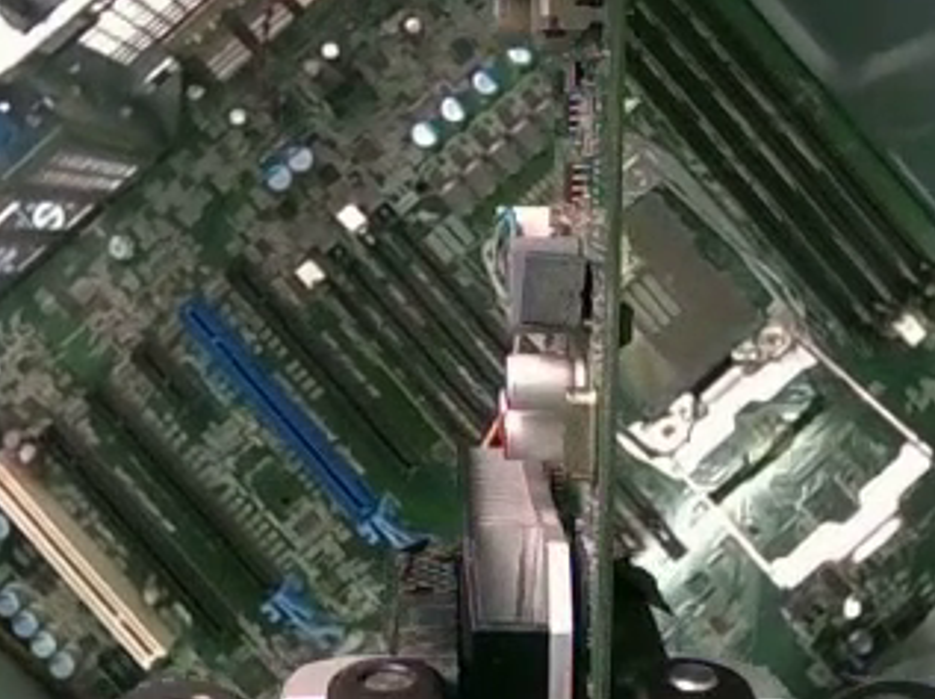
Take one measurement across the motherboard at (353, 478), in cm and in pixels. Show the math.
Physical span ≈ 32.0 cm
Edges: (74, 697), (834, 103)
Span in pixels = √((834 - 74)² + (697 - 103)²) = 965 px
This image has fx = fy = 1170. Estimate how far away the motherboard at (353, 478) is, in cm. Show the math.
Depth = focal length × physical span / span in pixels = 1170 × 32.0 / 965 = 38.8 cm
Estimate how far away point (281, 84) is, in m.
0.385
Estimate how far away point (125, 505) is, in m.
0.381
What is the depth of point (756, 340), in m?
0.386
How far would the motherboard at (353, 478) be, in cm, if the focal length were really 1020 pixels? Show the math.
Depth = focal length × physical span / span in pixels = 1020 × 32.0 / 965 = 33.8 cm
